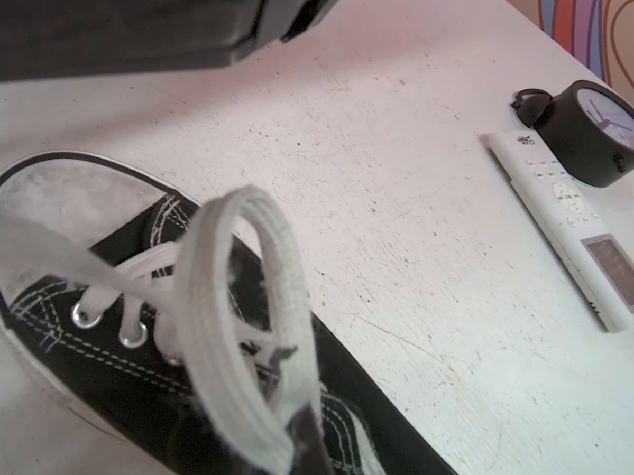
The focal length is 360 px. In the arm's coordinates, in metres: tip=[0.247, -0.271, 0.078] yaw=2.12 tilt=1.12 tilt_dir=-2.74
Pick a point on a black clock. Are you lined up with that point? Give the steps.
Black clock: at (595, 137)
Where the gripper would land, going straight down: (281, 408)
Gap right in the picture ~ 0.274 m
Gap up in the picture ~ 0.197 m
Picture right, in the arm's axes = (cos(yaw), sin(yaw)) = (cos(2.12), sin(2.12)) = (-0.522, 0.853)
Picture up, in the arm's axes = (-sin(yaw), cos(yaw)) = (-0.853, -0.522)
Move = gap right * picture right + gap up * picture up = 0.274 * (-0.522, 0.853) + 0.197 * (-0.853, -0.522) = (-0.311, 0.131) m
Target = tip + move = (0.247, -0.271) + (-0.311, 0.131) = (-0.064, -0.140) m
Length of the move = sqrt((-0.311)**2 + 0.131**2) = 0.337 m
Lined up (within 0.02 m)? 0.337 >= 0.02, so no
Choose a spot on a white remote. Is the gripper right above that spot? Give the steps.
White remote: at (573, 230)
Where the gripper would land, going straight down: (281, 408)
Gap right in the picture ~ 0.226 m
Gap up in the picture ~ 0.118 m
Picture right, in the arm's axes = (cos(yaw), sin(yaw)) = (cos(2.12), sin(2.12)) = (-0.522, 0.853)
Picture up, in the arm's axes = (-sin(yaw), cos(yaw)) = (-0.853, -0.522)
Move = gap right * picture right + gap up * picture up = 0.226 * (-0.522, 0.853) + 0.118 * (-0.853, -0.522) = (-0.219, 0.131) m
Target = tip + move = (0.247, -0.271) + (-0.219, 0.131) = (0.028, -0.140) m
Length of the move = sqrt((-0.219)**2 + 0.131**2) = 0.255 m
Lined up (within 0.02 m)? 0.255 >= 0.02, so no
